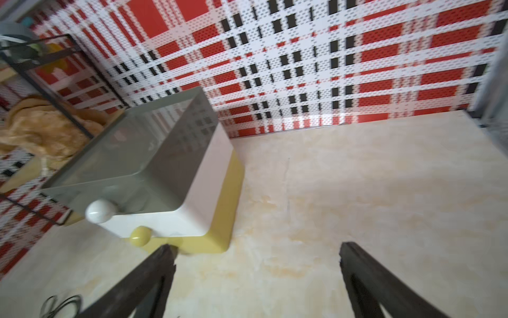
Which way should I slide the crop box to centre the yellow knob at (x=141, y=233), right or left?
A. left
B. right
A
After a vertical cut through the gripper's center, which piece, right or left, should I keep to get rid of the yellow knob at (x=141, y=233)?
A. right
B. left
A
